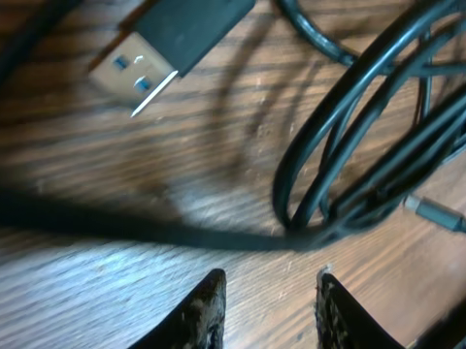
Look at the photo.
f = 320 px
**Question:** If this scene were split into depth-ordered layers for compositing, would the layer for the small connector seen at (445,215) sit below the layer for the USB plug seen at (173,39)?
**Answer:** yes

**Question:** Moving straight from the camera at a steady speed, which of the small connector seen at (445,215) or the USB plug seen at (173,39) would be reached sooner?
**Answer:** the USB plug

**Question:** With y measured upward from the image's bottom edge, is the y of the small connector seen at (445,215) less than the y of the USB plug seen at (173,39)?
**Answer:** yes

**Question:** Tap the USB plug seen at (173,39) on its left side, camera view. Does the USB plug seen at (173,39) end up farther or closer, relative to the small connector seen at (445,215)?
**Answer:** closer

**Question:** Which way in the image should the USB plug seen at (173,39) be dragged so it ends up nearer the small connector seen at (445,215), right or left?
**Answer:** right

